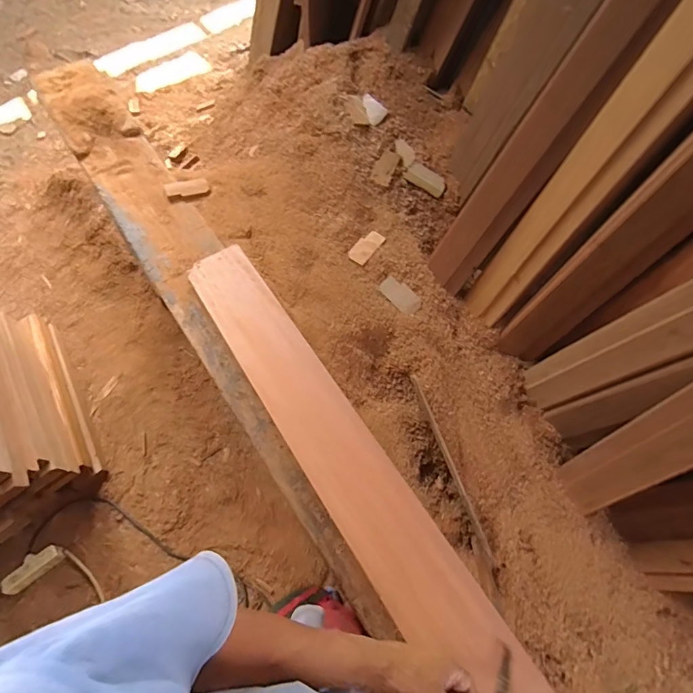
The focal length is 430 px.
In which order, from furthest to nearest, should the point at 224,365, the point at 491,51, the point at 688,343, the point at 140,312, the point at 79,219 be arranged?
1. the point at 79,219
2. the point at 140,312
3. the point at 491,51
4. the point at 224,365
5. the point at 688,343

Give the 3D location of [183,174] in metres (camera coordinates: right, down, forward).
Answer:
(-0.413, -0.436, 1.094)

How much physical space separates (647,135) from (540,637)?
928 mm

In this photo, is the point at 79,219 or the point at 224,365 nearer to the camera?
the point at 224,365

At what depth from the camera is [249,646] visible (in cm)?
40.9

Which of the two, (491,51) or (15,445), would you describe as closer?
(491,51)

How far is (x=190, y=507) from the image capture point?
1334 millimetres

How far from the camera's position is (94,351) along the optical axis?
1610 mm

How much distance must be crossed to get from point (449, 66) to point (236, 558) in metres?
1.501

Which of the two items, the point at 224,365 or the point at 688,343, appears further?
the point at 224,365

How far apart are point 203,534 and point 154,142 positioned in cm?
167.8

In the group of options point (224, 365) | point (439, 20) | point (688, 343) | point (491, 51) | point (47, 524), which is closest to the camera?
point (688, 343)

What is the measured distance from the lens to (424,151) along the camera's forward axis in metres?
1.105

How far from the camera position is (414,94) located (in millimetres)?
1142

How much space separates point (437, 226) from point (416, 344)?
320 millimetres

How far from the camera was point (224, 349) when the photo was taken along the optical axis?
875 millimetres

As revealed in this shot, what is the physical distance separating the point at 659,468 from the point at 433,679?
0.541 metres

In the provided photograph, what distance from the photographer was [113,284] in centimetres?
166.5

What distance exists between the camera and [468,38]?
41.76 inches

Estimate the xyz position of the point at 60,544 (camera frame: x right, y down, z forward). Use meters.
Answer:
(-0.863, 0.597, 1.300)

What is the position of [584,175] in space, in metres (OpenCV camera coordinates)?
(0.411, -0.296, 0.746)

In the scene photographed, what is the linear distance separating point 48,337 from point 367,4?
1.508m

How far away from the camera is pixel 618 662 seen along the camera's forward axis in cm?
86.8
